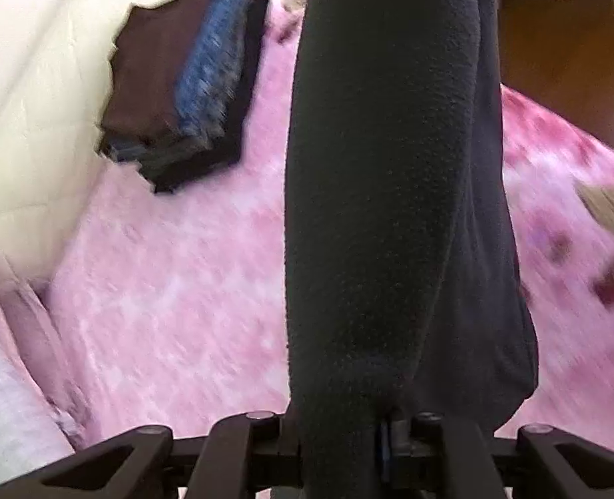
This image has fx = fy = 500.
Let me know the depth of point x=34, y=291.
Close to 41.8 inches.
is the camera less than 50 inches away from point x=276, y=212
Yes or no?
yes
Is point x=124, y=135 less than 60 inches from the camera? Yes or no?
yes
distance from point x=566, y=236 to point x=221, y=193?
I'd say 20.6 inches.
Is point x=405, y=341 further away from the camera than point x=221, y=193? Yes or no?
no
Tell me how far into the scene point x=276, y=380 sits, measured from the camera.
Depth: 23.4 inches.
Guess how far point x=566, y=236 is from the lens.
Maybe 16.3 inches.
